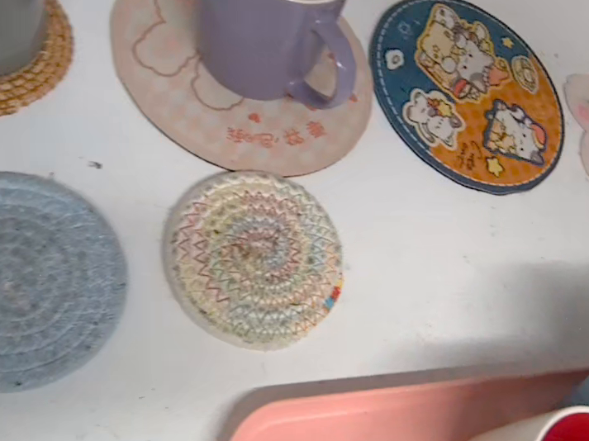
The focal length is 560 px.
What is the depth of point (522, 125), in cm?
46.0
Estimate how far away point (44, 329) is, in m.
0.272
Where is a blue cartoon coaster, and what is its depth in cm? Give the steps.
Location: (465, 90)
Opposite edges: (388, 10), (544, 177)
Apparent size = √((544 - 388)² + (177 - 10)²) = 229 px
Physical size ≈ 17.8 cm
Distance from the camera = focal length · physical size / apparent size = 560 · 17.8 / 229 = 43.5 cm
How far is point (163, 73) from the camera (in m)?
0.354
